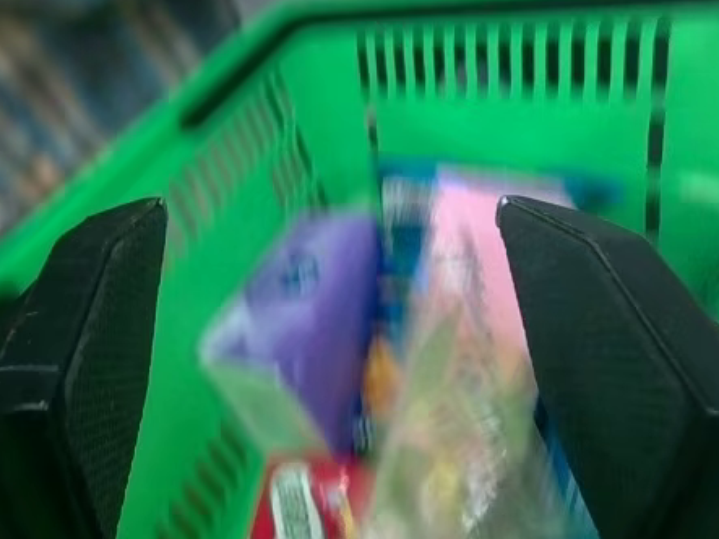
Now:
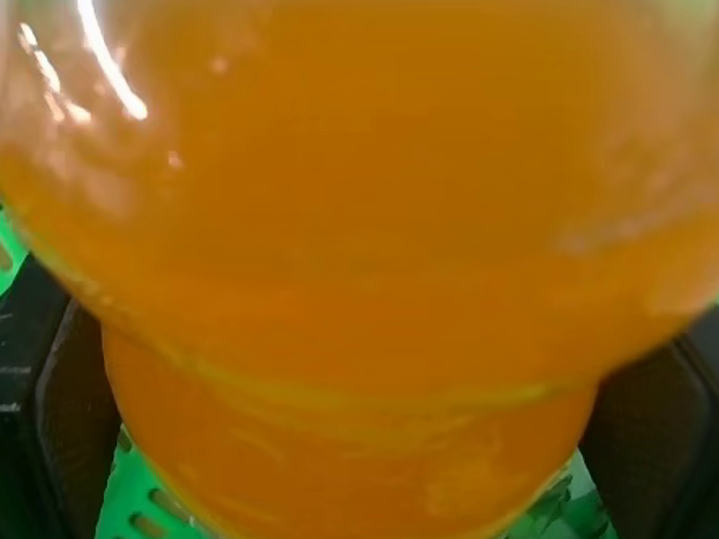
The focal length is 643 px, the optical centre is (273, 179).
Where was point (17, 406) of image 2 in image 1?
on the gripper
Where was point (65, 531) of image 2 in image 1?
on the gripper
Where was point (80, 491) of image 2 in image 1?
on the gripper
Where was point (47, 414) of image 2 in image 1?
on the gripper
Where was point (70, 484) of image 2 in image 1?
on the gripper
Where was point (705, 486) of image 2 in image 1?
on the gripper
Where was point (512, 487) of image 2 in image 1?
out of view
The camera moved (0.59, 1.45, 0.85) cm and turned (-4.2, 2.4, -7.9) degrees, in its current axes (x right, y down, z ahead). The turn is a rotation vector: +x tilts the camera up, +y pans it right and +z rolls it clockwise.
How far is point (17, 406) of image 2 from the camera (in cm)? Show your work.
Same point in image 1: it moves with the camera, so can't triangulate
Depth: about 6.2 cm
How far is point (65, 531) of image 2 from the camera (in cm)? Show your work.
Same point in image 1: it moves with the camera, so can't triangulate
Depth: about 6.7 cm
